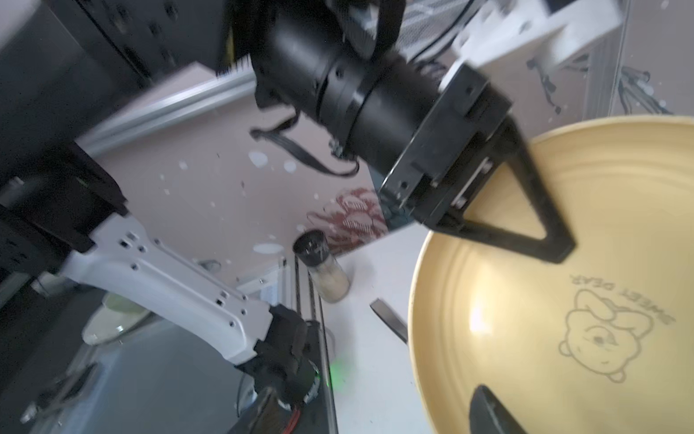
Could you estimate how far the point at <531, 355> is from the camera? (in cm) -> The depth is 15.6 centimetres.
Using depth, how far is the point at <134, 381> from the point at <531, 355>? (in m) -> About 0.717 metres, straight-line.
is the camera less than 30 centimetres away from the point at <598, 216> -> yes
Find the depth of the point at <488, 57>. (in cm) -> I'd say 14.4 centimetres.
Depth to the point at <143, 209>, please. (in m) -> Roughly 0.630 metres from the viewpoint.
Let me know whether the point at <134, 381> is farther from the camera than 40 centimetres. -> yes
